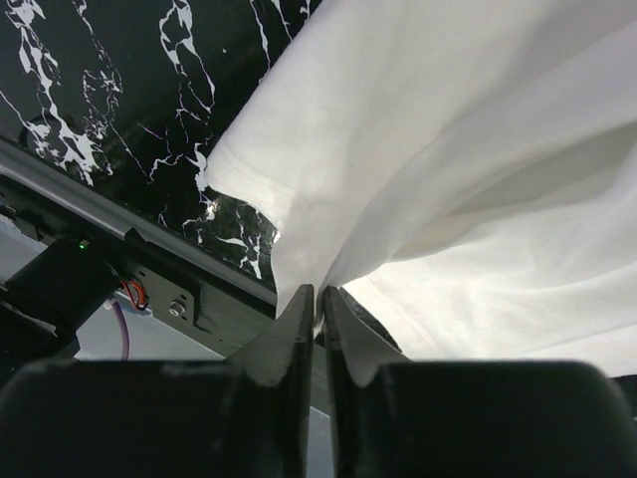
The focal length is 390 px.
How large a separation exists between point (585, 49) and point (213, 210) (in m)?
0.195

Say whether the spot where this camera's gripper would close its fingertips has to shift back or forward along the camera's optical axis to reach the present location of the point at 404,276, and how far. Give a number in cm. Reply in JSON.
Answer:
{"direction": "forward", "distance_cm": 4.0}

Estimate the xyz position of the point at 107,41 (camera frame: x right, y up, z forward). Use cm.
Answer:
(-10.1, 9.5, 18.1)

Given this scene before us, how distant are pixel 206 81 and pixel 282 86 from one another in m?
0.047

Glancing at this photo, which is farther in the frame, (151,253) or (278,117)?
(151,253)

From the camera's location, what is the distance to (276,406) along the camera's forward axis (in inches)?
2.38

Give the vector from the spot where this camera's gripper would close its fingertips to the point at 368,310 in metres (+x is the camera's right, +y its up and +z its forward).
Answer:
(0.028, -0.019, 0.074)

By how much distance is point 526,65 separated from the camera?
0.114m

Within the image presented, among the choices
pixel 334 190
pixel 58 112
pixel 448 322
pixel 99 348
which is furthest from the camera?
pixel 99 348

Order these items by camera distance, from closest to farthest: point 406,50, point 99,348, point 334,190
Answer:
1. point 406,50
2. point 334,190
3. point 99,348

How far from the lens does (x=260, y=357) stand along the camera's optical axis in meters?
0.081

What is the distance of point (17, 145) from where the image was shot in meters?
0.286

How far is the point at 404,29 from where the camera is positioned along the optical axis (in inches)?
4.65

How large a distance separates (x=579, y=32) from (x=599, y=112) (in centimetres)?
2.2

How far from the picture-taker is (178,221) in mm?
264

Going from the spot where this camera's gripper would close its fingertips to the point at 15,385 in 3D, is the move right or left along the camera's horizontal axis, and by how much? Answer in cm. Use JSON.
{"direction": "left", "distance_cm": 2.5}

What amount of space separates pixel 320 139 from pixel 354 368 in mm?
110

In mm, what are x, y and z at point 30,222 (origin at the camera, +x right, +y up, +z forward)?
(-254, 18, 334)

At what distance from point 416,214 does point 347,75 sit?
0.057 m

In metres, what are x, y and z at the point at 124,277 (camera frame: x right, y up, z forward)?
(-0.173, -0.030, 0.340)

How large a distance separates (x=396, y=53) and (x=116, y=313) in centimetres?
41.5

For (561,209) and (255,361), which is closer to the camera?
(255,361)

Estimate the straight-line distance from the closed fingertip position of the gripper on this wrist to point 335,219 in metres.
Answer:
0.047

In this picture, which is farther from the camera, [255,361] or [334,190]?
[334,190]

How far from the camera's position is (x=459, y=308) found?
0.196 meters

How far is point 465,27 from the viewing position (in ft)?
0.370

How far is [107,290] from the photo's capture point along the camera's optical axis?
0.329 m
